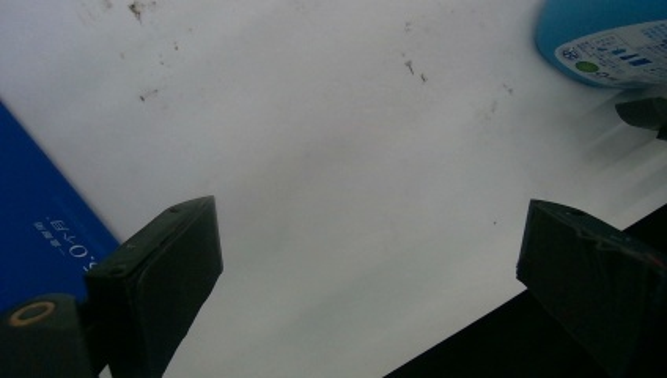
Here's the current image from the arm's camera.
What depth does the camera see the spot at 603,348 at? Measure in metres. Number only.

0.066

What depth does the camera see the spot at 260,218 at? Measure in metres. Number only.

0.196

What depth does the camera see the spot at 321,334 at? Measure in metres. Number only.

0.215

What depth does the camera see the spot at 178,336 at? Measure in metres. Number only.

0.075

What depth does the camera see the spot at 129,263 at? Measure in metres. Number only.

0.062

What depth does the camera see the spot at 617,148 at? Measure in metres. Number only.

0.212

